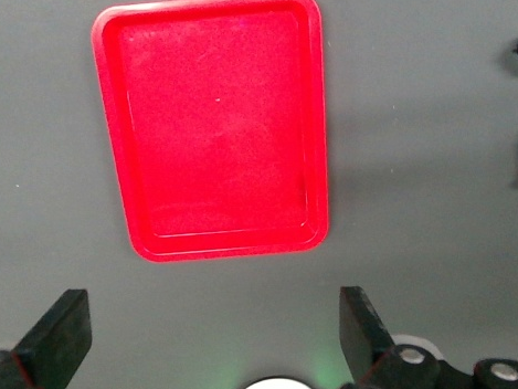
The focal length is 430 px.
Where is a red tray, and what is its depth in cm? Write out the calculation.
Position in the image: (211, 123)
Edges: (110, 137), (325, 116)
Span in pixels = sqrt((325 - 110)^2 + (137 - 116)^2) = 216 px
Physical span: about 26.9 cm
Distance = focal length * physical span / span in pixels = 430 * 26.9 / 216 = 53.6 cm
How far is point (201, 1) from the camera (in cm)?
49.2
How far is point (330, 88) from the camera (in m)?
0.535
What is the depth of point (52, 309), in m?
0.133
